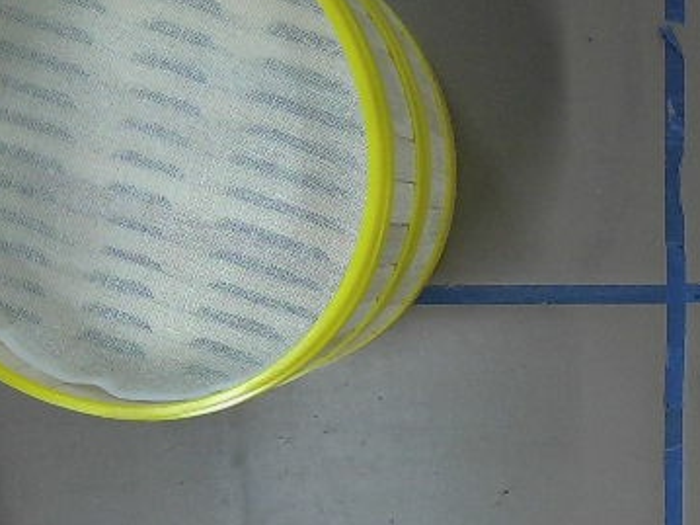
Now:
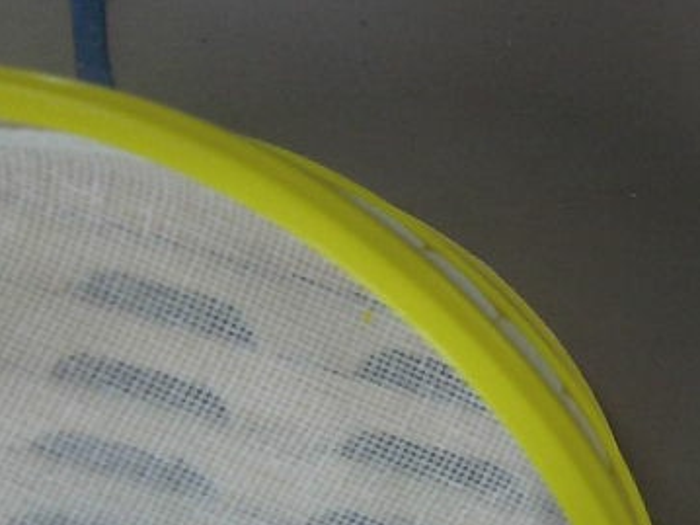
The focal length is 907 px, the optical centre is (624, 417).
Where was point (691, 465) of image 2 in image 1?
[491, 109]
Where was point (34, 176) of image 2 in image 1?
out of view
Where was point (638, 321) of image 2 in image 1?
[463, 26]
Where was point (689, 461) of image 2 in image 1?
[490, 107]
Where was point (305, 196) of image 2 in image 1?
out of view
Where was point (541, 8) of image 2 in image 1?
out of view
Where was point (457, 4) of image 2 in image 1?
out of view
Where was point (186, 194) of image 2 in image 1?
out of view
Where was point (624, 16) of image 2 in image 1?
out of view
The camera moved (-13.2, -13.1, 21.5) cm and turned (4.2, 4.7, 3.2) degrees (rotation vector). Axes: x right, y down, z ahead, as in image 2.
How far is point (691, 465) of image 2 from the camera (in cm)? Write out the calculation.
Match in image 1: (491, 109)
Lens distortion: small
Corrected for the turn = (491, 109) rotated by (-4.2, -4.7, -3.2) degrees = (402, 187)
Shift in x = 402 − 691 = -289 px
Pixels from centre = 402 − 624 = -222 px
Depth = (focal length × move right − pixels from centre × move ahead) ÷ shift = (907 × (-13.2) − (-222) × 21.5) ÷ (-289) = (-11972.4 − (-4773)) ÷ (-289) = -7199.4 ÷ (-289) = 24.9 cm
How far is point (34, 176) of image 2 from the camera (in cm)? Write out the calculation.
Match in image 1: out of view, so can't triangulate
Depth by eye ≈ 16.7 cm
